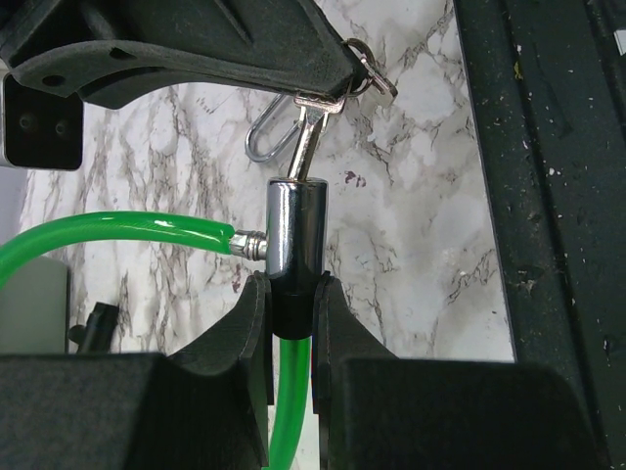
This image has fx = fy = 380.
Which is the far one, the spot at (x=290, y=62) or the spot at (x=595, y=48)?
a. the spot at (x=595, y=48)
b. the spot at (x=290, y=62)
a

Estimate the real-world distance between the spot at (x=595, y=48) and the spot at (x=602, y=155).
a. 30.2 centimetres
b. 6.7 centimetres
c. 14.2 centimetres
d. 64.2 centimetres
b

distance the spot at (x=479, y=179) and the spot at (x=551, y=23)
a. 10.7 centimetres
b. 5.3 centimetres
a

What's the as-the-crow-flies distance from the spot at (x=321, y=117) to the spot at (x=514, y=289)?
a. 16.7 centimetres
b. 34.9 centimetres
a

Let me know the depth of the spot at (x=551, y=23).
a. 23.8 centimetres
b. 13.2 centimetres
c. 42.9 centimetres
a

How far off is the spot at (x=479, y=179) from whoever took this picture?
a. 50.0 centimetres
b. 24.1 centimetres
b

